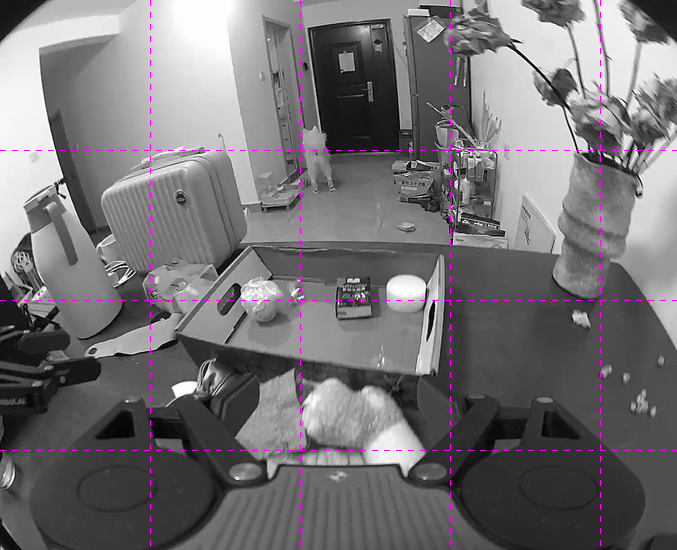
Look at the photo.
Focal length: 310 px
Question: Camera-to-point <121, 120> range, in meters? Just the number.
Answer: 2.358

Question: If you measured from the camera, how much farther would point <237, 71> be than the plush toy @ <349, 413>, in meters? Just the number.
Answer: 1.805

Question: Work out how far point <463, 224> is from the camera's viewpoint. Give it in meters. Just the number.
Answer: 1.658

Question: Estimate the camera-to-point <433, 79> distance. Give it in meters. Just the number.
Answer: 2.150

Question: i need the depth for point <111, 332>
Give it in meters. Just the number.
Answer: 0.508

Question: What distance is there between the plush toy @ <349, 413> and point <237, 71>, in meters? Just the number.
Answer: 2.926

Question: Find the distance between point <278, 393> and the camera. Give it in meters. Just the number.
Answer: 0.304

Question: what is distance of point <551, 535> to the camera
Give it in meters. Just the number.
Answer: 0.032

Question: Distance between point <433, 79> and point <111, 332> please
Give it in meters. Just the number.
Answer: 2.913

